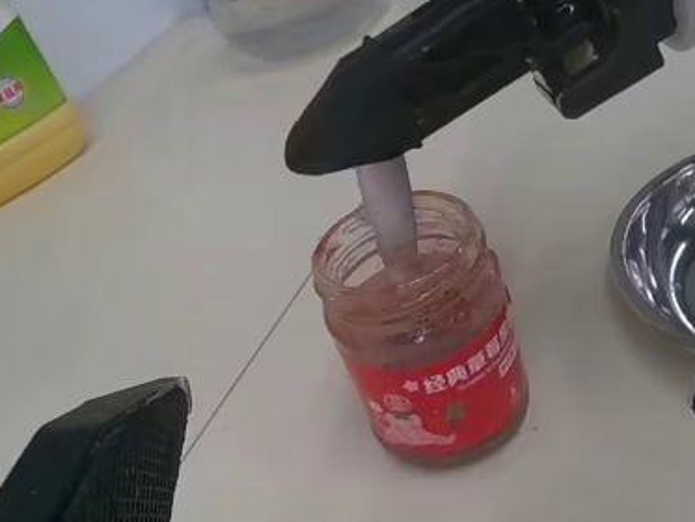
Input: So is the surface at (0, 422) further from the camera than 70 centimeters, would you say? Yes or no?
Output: no
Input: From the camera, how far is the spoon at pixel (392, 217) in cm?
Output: 21.6 centimeters
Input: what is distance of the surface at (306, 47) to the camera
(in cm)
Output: 63.4 centimeters
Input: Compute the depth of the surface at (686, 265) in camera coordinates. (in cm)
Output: 27.9 centimeters
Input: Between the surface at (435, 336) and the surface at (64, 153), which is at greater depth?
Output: the surface at (64, 153)
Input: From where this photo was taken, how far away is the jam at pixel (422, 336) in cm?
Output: 21.1 centimeters
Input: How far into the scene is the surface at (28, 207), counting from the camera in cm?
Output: 57.5 centimeters
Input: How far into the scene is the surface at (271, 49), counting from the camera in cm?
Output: 63.8 centimeters
